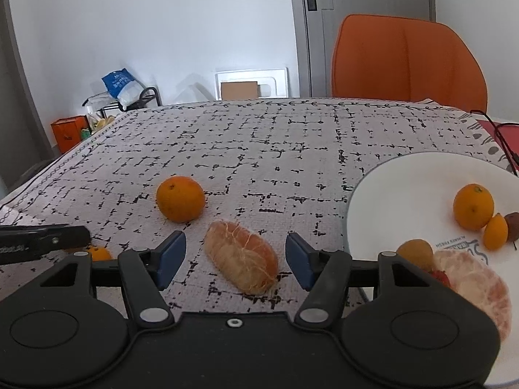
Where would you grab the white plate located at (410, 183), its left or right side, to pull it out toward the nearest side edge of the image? right
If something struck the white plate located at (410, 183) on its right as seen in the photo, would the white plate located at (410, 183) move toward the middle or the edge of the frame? the middle
